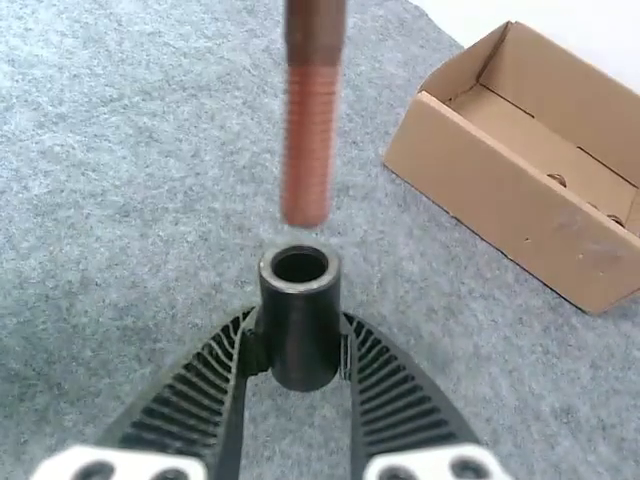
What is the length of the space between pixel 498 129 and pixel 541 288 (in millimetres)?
166

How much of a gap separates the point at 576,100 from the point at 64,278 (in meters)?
0.43

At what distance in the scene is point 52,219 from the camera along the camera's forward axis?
0.25 meters

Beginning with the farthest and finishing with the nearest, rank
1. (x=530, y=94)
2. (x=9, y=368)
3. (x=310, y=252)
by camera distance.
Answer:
(x=530, y=94) → (x=9, y=368) → (x=310, y=252)

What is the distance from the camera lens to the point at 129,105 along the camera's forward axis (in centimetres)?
31.5

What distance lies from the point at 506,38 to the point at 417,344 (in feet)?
1.02

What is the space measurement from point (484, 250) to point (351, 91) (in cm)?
17.7

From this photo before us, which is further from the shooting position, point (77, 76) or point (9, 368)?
point (77, 76)

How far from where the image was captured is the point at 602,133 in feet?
1.37

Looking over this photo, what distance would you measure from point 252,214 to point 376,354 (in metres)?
0.20

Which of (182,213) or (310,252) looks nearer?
(310,252)

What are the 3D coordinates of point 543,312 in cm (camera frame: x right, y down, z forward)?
(14.6, 4.9, 30.9)

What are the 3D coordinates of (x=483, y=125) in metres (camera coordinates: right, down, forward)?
(0.141, -0.105, 0.413)

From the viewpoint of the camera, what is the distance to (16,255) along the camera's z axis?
0.24 m

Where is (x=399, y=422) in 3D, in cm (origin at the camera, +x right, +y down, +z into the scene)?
(1.3, 3.5, 8.7)

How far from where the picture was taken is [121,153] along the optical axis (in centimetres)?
29.0

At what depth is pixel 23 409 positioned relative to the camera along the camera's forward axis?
7.84 inches

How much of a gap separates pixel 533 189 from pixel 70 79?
32.0cm

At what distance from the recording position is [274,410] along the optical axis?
0.745 ft

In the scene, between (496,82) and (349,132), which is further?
(496,82)

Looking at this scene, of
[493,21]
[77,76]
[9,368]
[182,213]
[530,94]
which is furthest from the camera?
[493,21]

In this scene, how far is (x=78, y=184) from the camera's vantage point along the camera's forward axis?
269mm

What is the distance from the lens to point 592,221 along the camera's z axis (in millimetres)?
273
